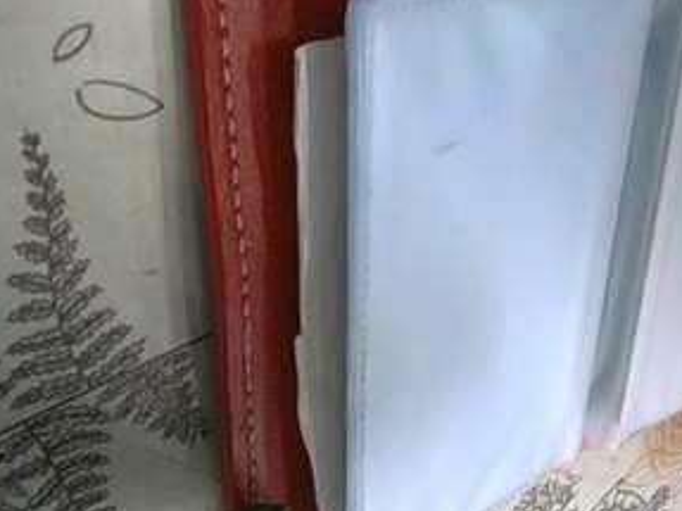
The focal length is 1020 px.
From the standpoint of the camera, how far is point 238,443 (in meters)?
0.143

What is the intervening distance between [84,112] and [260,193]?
0.022m

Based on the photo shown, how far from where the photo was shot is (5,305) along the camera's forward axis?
122 mm

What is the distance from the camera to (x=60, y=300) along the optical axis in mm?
125

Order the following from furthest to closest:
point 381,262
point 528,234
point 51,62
point 528,234 > point 381,262 > point 51,62

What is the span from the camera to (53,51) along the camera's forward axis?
11.5 cm

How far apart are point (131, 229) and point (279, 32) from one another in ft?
0.094

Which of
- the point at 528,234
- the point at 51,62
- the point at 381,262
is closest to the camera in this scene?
the point at 51,62

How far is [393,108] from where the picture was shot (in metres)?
0.127

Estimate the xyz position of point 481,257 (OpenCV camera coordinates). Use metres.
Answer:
(0.021, 0.000, 0.149)

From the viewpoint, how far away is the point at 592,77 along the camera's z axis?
6.03 inches

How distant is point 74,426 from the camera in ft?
0.435

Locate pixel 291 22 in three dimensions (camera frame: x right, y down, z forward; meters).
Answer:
(-0.005, -0.027, 0.125)

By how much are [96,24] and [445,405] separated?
7.3 centimetres

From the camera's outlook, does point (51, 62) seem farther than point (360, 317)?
No

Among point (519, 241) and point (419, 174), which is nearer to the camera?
point (419, 174)

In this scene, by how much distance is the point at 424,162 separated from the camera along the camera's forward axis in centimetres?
13.4

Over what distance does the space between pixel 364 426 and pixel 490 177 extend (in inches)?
1.55

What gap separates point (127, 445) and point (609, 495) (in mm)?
131

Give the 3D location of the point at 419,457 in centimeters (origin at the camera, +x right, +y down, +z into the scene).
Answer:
(1.2, 3.1, 15.6)

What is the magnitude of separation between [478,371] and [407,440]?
0.053ft

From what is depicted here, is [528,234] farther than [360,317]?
Yes

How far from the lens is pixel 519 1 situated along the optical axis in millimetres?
137
